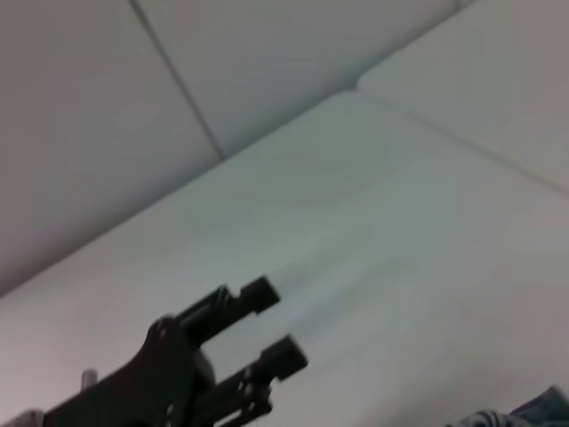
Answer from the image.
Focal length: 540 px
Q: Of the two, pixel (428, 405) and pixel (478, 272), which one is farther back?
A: Farther: pixel (478, 272)
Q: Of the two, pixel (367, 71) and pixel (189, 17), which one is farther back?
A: Farther: pixel (367, 71)
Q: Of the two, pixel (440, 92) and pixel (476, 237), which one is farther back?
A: Farther: pixel (440, 92)
